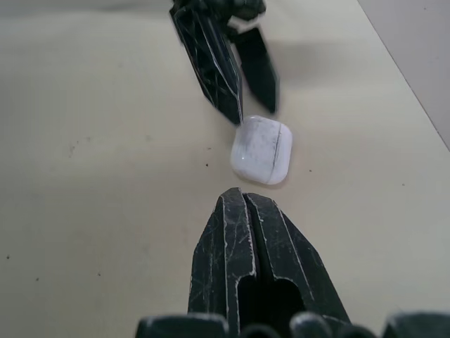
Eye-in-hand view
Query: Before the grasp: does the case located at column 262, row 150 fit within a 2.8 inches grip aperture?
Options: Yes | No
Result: Yes
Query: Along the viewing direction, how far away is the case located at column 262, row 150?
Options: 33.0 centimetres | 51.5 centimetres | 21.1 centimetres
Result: 21.1 centimetres
